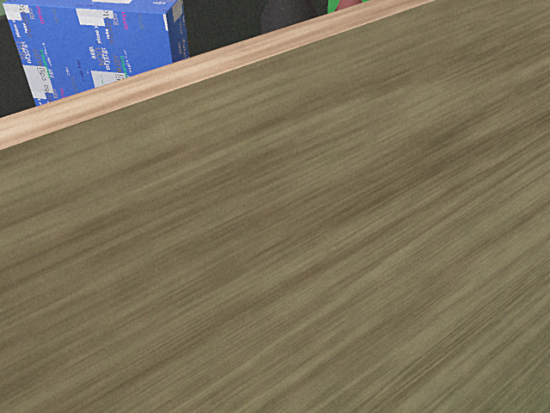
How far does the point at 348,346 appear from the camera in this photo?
0.43 meters

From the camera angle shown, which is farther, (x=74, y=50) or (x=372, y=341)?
(x=74, y=50)

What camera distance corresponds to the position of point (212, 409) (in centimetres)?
34.8

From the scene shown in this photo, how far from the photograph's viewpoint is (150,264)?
0.25 meters

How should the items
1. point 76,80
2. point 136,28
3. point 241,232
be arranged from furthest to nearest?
1. point 76,80
2. point 136,28
3. point 241,232

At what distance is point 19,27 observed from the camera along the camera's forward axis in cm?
69.9

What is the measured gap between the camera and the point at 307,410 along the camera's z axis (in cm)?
44.2

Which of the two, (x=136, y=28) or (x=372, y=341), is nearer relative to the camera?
(x=372, y=341)

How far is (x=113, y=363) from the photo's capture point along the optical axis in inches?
10.50

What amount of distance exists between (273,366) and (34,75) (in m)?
0.57

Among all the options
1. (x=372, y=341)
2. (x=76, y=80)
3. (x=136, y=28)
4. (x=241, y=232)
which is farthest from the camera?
(x=76, y=80)

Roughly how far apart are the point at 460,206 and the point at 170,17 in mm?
428

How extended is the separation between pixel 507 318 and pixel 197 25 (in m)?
1.06

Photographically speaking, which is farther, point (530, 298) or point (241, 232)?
point (530, 298)

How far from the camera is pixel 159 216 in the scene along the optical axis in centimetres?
23.6

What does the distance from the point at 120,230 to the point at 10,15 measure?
0.59 m

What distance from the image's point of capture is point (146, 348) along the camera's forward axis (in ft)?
0.91

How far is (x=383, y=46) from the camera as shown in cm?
26.9

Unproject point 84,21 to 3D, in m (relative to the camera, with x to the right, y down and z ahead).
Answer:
(-0.232, -0.226, 0.677)

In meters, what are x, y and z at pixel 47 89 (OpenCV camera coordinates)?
(-0.308, -0.159, 0.752)

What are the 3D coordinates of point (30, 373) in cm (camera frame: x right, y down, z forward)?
(-10.4, 7.1, 23.7)

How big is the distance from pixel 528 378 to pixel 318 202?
84.9 centimetres

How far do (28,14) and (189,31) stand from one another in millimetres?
750
